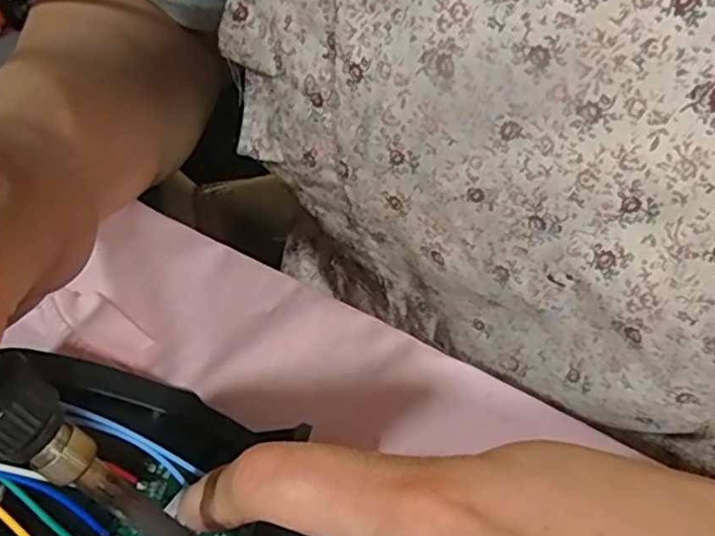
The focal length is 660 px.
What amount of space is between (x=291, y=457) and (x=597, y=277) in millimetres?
112

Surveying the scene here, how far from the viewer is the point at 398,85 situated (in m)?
0.209

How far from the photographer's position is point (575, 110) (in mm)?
193

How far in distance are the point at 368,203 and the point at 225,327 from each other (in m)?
0.070

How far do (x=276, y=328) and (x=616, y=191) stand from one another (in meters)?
0.123

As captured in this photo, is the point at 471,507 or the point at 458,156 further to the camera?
the point at 458,156

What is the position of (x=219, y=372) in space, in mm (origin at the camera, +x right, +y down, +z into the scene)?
(-49, 37, 231)

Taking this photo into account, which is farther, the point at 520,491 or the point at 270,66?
the point at 270,66

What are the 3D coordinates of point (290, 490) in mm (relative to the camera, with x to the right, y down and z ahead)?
(-16, 52, 149)

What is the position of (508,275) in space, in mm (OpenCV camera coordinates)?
(51, 3, 226)

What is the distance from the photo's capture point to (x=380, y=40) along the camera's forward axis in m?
0.210

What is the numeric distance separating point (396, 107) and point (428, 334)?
120 mm

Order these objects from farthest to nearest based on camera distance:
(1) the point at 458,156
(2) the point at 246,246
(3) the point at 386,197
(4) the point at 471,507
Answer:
(2) the point at 246,246, (3) the point at 386,197, (1) the point at 458,156, (4) the point at 471,507

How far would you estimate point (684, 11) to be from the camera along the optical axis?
0.172 metres

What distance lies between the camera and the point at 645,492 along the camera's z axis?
13.7 cm

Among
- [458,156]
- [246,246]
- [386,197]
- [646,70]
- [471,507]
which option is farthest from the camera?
[246,246]

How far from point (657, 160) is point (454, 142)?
5.7 cm

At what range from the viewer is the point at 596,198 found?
0.655 ft

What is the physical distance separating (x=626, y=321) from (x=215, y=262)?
0.508 ft

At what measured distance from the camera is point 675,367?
0.203m

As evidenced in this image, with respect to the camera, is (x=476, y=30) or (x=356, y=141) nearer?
(x=476, y=30)

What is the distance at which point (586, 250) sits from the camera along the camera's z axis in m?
0.208

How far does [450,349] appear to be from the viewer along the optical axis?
289 mm
